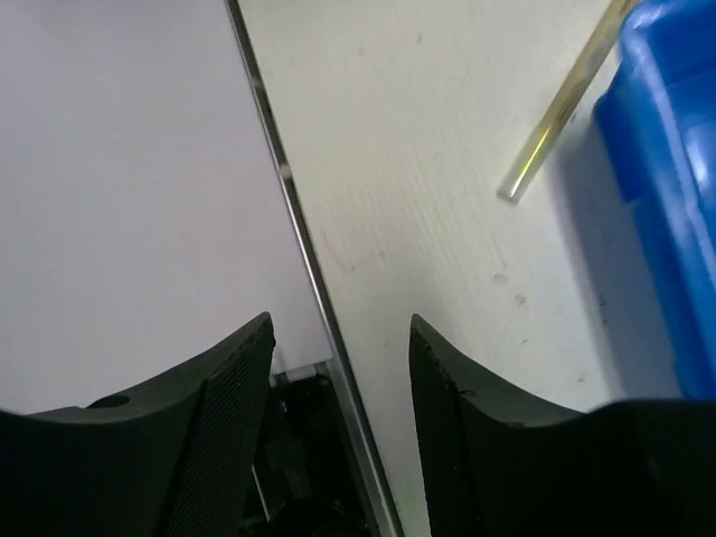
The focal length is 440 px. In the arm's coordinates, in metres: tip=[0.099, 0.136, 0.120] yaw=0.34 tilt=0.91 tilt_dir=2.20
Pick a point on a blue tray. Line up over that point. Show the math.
Blue tray: pixel (657, 109)
Going straight down, the gripper lands at: (413, 298)
Gap right in the image ≈ 0.098 m
Gap up in the image ≈ 0.071 m
Image right, in the arm's axes = (cos(yaw), sin(yaw)) = (cos(0.34), sin(0.34)) = (0.943, 0.333)
Image up, in the arm's axes = (-sin(yaw), cos(yaw)) = (-0.333, 0.943)
Move = gap right × image right + gap up × image up = 0.098 × (0.943, 0.333) + 0.071 × (-0.333, 0.943) = (0.069, 0.100) m
Goal = tip + move = (0.099, 0.136) + (0.069, 0.100) = (0.168, 0.236) m
Distance to move = √(0.069² + 0.100²) = 0.121 m
Lined up to begin with (within 0.02 m)? 0.121 ≥ 0.02, so no
